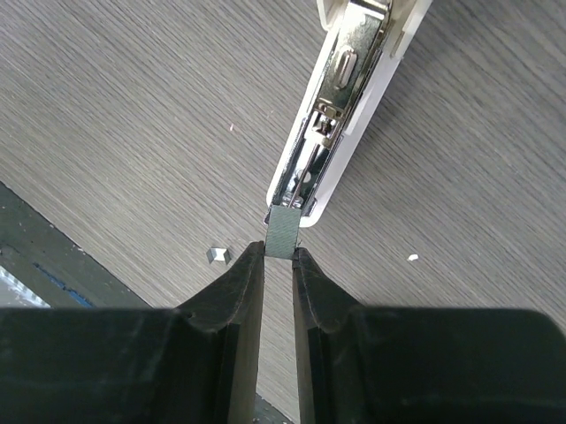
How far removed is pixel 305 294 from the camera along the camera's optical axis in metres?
0.091

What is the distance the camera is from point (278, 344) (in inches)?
9.75

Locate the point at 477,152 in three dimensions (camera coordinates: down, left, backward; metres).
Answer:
(-0.025, -0.080, -0.143)

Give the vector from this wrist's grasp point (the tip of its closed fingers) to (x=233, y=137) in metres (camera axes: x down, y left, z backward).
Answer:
(-0.056, 0.024, -0.028)

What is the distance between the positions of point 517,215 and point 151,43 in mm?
187

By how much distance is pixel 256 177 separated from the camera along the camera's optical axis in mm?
184

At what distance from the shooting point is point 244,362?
0.075 m

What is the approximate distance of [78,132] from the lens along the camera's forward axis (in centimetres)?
21.2

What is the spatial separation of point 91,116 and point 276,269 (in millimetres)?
143

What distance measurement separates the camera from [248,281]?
0.100 metres

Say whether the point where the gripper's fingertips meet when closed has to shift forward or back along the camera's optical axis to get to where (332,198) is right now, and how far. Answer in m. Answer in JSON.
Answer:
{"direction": "forward", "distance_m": 0.027}

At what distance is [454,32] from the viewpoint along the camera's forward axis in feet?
0.412

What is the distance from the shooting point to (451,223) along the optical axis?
161 mm

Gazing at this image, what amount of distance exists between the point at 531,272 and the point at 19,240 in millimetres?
365

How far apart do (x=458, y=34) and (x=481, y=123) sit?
0.116 ft

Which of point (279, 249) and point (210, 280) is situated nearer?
point (279, 249)

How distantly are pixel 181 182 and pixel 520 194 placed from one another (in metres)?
0.171

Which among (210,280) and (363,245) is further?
(210,280)

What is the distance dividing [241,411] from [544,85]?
0.479ft

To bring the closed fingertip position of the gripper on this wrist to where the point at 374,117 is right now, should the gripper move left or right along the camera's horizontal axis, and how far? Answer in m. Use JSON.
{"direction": "right", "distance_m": 0.042}

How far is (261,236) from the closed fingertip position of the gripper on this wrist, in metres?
0.055

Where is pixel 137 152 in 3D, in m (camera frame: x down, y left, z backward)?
(-0.035, 0.087, -0.204)

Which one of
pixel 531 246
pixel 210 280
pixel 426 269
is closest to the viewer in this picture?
pixel 531 246

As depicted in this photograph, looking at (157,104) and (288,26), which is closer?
(288,26)

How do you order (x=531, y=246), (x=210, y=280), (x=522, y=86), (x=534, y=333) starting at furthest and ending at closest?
(x=210, y=280), (x=531, y=246), (x=522, y=86), (x=534, y=333)

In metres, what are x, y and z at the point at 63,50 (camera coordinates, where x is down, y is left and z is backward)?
(-0.088, 0.121, -0.187)

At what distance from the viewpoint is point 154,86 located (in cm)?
17.8
